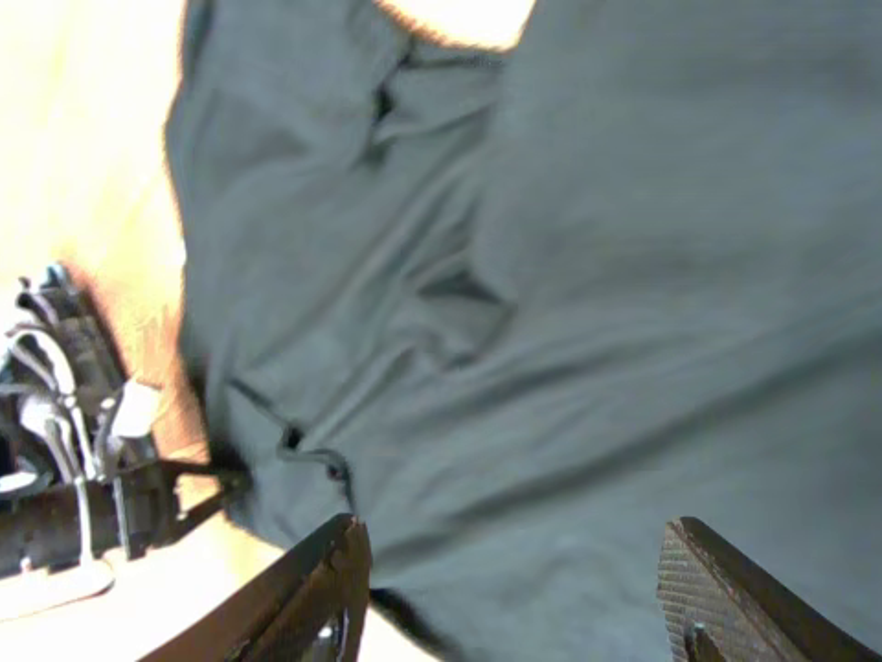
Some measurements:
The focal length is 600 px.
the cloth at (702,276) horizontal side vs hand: Right.
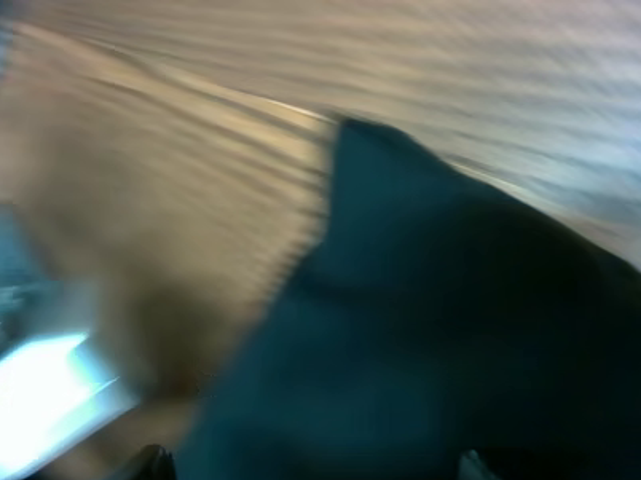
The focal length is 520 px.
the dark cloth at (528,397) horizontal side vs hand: Right.
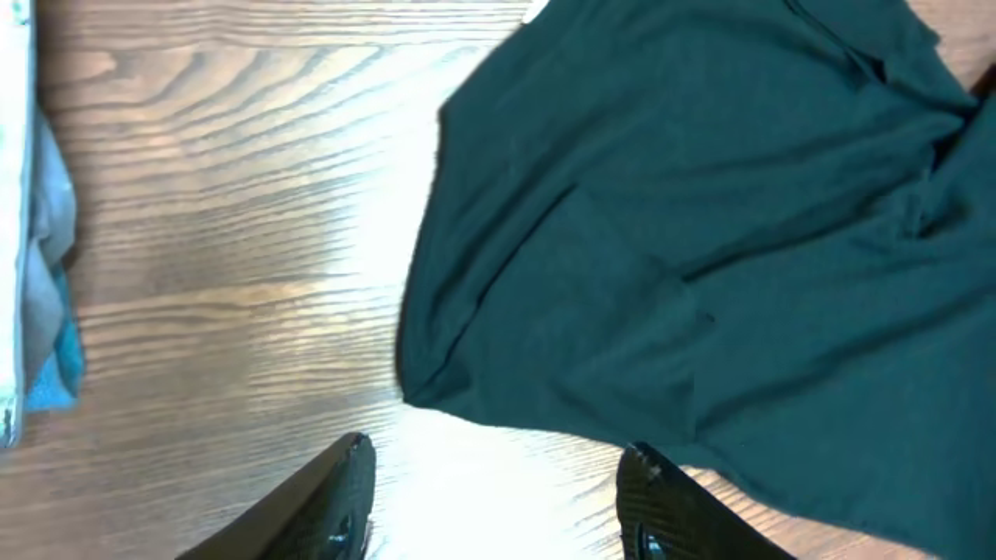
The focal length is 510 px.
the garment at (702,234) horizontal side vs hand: Right.
